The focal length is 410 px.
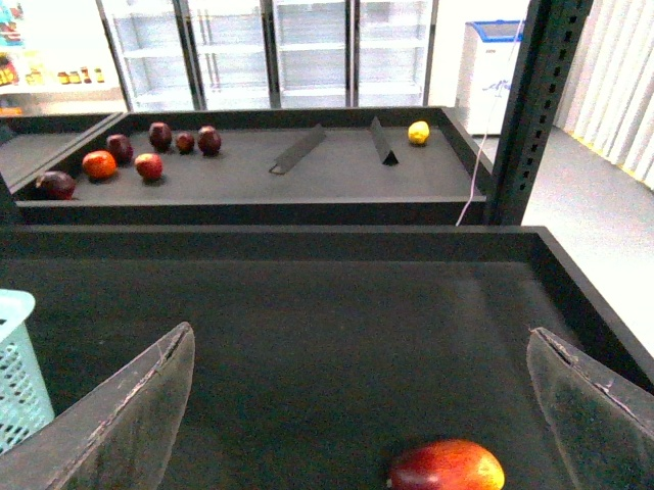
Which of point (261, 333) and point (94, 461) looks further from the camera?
point (261, 333)

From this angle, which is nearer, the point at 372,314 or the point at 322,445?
the point at 322,445

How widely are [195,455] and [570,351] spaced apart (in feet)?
1.576

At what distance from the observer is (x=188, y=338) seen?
95 mm

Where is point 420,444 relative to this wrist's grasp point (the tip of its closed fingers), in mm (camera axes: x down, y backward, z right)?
(201, -364, 99)

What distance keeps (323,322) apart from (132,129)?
109.7cm

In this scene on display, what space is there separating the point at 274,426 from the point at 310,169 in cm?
76.0

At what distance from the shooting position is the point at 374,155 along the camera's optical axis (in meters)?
1.201

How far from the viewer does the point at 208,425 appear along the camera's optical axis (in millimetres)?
498

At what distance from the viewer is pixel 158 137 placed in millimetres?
1209

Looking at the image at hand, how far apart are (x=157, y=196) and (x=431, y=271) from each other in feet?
2.257

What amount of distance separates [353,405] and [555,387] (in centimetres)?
46.2

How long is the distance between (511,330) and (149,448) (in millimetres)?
643

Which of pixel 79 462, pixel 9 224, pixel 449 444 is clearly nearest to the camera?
pixel 79 462

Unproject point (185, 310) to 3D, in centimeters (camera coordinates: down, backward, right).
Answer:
(10.1, -67.4, -23.6)

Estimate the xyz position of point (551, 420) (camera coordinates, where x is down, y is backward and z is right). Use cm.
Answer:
(3.8, -9.1, 5.0)

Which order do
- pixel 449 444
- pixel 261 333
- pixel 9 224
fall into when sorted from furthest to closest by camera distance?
pixel 9 224
pixel 261 333
pixel 449 444

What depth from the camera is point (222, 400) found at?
527mm

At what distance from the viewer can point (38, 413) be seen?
1.558ft

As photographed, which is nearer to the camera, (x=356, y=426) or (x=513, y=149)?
(x=356, y=426)

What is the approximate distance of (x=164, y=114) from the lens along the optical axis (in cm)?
136.5

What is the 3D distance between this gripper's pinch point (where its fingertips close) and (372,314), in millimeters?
566

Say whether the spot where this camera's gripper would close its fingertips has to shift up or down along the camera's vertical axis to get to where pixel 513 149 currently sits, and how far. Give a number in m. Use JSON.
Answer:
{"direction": "up", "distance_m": 0.200}

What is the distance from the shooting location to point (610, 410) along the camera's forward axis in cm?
7.4

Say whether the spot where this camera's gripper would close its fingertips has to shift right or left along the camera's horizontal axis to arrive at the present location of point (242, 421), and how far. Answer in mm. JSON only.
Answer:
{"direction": "left", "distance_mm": 113}

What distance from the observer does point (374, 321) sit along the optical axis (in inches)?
25.44

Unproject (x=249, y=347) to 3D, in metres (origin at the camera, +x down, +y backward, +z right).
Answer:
(0.145, -0.604, -0.115)
